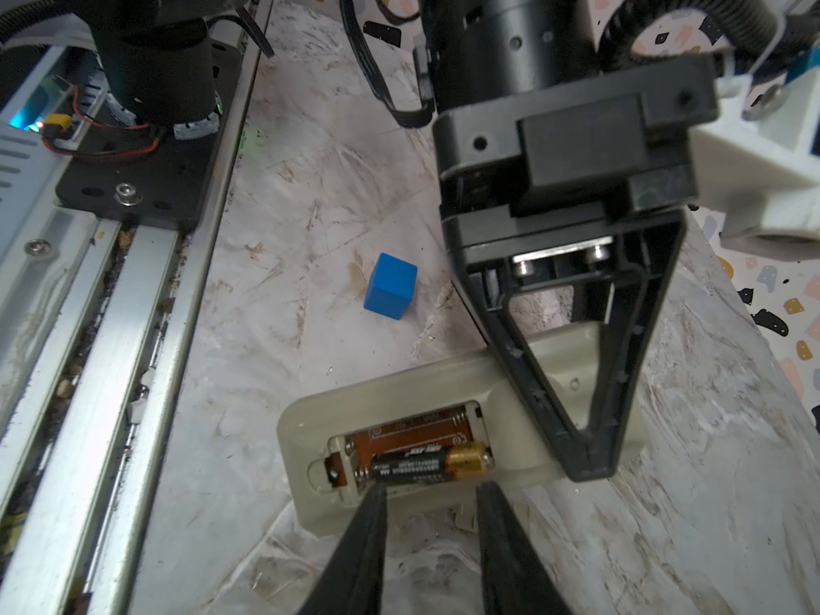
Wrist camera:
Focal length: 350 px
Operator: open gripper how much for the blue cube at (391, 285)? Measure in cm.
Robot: around 3.3 cm
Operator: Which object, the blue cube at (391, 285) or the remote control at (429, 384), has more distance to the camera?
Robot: the blue cube
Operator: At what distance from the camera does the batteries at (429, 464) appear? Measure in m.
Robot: around 0.118 m
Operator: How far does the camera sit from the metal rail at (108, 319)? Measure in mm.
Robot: around 193 mm
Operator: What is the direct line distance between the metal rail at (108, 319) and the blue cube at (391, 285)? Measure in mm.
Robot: around 161 mm
